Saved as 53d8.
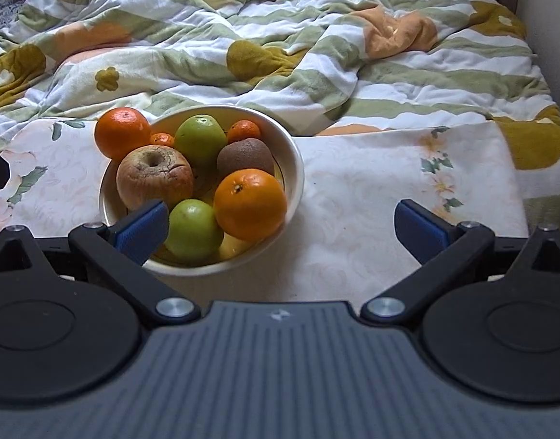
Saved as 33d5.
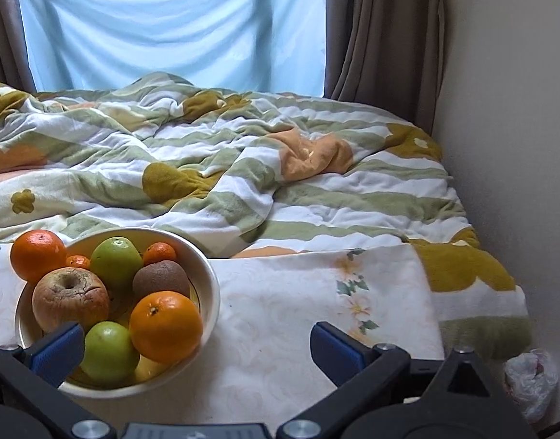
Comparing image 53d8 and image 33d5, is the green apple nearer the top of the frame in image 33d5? no
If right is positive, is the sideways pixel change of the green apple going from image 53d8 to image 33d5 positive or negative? negative
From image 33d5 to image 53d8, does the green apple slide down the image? no
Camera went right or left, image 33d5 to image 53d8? left
